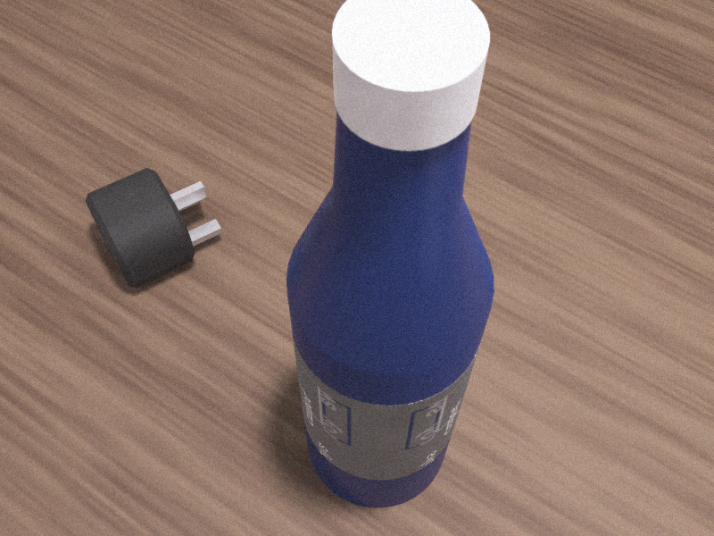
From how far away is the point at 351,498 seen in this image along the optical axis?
33.3 cm

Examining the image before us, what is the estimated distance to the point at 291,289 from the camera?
0.752 feet

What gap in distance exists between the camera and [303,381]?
26.7cm

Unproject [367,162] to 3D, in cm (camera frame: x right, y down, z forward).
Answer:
(0.2, -2.2, 17.0)

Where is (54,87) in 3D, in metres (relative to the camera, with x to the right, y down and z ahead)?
(-0.169, -0.101, 0.457)

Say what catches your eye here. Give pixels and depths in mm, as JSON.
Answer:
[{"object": "charger", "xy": [148, 225], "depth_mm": 362}]

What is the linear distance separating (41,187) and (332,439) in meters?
0.231

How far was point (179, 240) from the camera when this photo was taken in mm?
370

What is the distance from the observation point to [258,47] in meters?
0.474

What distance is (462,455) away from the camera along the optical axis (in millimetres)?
350

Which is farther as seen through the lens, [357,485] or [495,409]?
[495,409]

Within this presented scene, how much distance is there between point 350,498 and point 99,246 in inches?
6.97

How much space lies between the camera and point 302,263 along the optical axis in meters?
0.221

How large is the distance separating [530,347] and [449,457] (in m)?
0.066

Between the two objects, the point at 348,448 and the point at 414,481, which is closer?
the point at 348,448

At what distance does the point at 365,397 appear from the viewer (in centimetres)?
23.7

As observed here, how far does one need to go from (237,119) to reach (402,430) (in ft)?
0.797
